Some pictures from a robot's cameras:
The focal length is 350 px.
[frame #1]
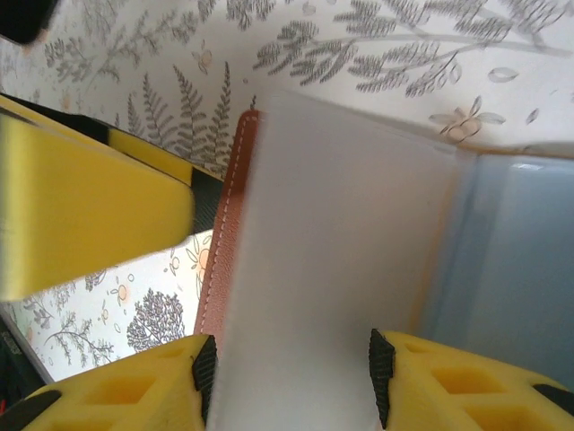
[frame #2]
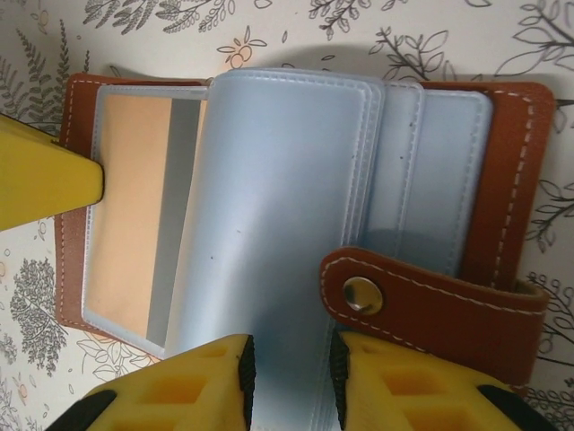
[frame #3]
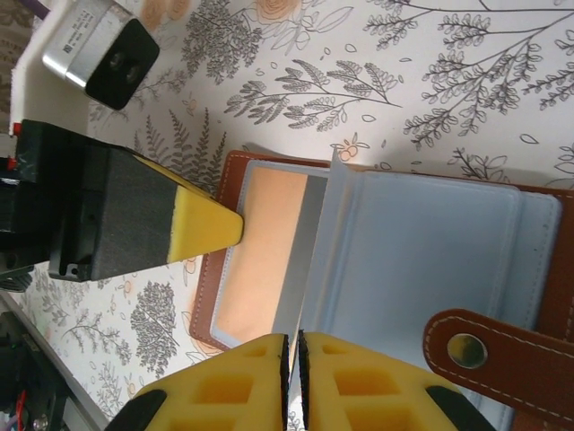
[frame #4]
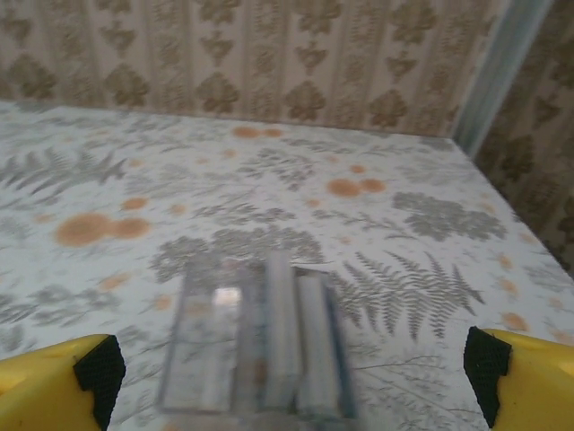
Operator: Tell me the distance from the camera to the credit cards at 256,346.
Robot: 0.253 m.
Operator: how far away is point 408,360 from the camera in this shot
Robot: 0.258 m.
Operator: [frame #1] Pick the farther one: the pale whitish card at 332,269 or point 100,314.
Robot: Point 100,314.
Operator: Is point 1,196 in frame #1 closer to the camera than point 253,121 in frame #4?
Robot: Yes.
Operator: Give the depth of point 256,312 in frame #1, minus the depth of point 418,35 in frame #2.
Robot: 0.027 m.
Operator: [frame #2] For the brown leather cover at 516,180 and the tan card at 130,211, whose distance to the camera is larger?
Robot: The tan card.
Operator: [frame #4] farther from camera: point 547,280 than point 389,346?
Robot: Yes.
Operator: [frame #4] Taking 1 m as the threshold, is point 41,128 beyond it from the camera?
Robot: No.
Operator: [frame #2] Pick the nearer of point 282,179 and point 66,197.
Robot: Point 282,179.
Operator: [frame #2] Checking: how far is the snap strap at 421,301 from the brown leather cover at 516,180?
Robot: 0.033 m.
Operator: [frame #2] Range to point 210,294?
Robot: 0.096 m.
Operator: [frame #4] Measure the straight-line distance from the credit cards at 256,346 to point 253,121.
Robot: 0.410 m.
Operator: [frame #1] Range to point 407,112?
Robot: 0.112 m.
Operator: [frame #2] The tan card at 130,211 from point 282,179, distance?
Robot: 0.072 m.
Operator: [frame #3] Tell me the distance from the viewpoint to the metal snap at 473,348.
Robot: 0.099 m.
